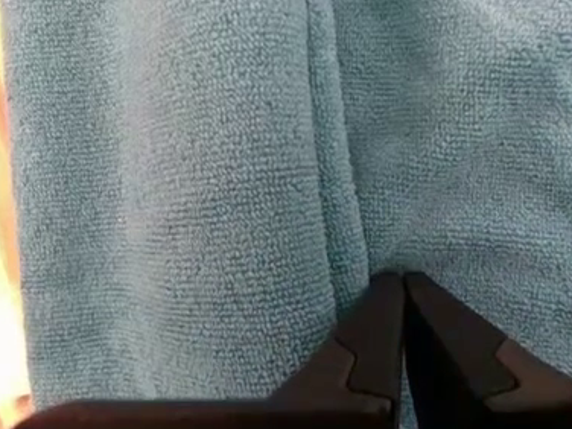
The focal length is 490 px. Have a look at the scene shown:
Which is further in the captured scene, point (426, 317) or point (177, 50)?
point (177, 50)

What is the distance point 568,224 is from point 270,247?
0.202 ft

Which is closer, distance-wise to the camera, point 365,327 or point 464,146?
point 365,327

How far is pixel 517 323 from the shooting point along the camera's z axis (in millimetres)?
99

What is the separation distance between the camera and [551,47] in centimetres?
9.4

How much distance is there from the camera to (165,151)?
104mm

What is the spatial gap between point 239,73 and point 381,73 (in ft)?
0.105

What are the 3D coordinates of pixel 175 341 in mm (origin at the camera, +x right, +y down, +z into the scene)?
(-22, 26, 105)

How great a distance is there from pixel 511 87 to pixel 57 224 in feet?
0.349

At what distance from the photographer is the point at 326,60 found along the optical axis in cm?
10.3

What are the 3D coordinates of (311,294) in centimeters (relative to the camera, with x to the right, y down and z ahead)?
(0.5, 1.6, 9.6)

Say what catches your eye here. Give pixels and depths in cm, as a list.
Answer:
- cloth (399, 230): 10.5 cm

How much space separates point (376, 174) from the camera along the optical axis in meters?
0.107

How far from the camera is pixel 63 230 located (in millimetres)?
122

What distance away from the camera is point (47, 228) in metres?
0.123

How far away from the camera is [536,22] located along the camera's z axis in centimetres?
9.5
